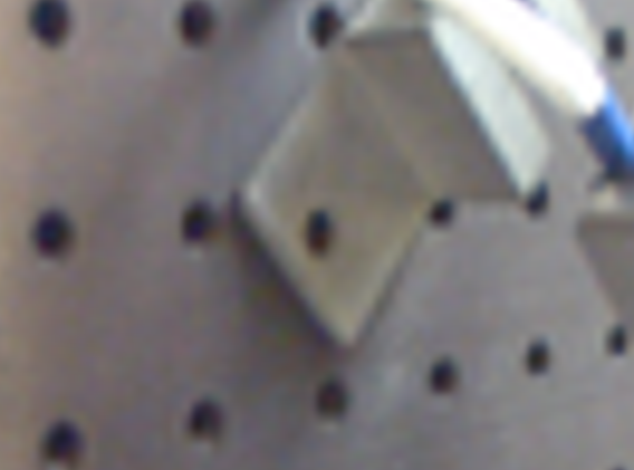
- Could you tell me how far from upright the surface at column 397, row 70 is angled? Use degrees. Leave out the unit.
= 0
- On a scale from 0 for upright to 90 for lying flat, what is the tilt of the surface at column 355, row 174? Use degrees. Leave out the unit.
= 89
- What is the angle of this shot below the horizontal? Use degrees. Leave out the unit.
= 59
